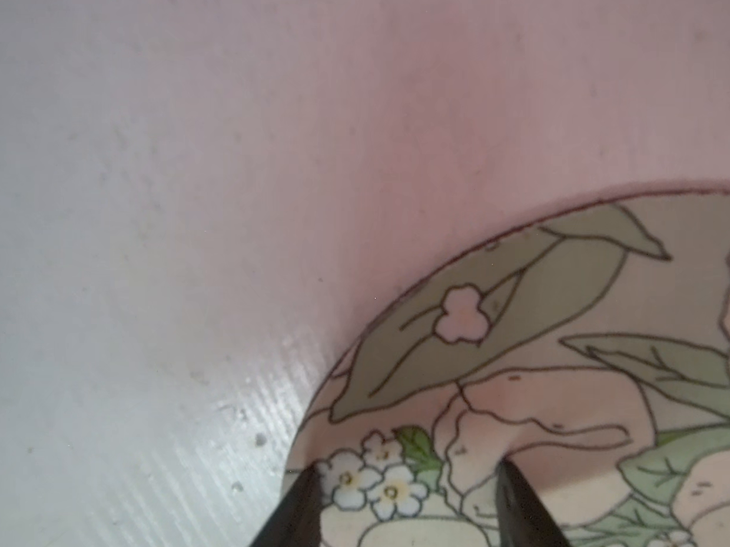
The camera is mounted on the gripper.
Q: Does the floral coaster located at (722, 367) lie beyond 53 millimetres of the camera?
A: Yes
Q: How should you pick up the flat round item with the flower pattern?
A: Grip it gently by its rim, since it lies flat and is thin.
Q: Work out which of the surface at (406, 77) and the surface at (90, 302) is closer to the camera.
A: The surface at (406, 77)
Q: What's the range from the camera to the surface at (34, 316) (millimetres)? A rough figure will do. Write numbers in words.
A: Ninety-four millimetres
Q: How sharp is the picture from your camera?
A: It is rather soft and slightly blurry, with little fine detail.
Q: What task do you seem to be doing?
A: Reaching for a floral disc
